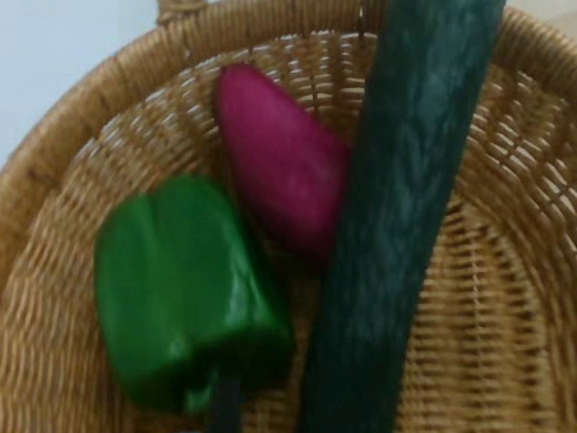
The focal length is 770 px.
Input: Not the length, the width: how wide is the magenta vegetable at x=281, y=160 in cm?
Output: 4.2
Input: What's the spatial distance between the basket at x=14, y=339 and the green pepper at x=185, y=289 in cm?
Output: 7.2
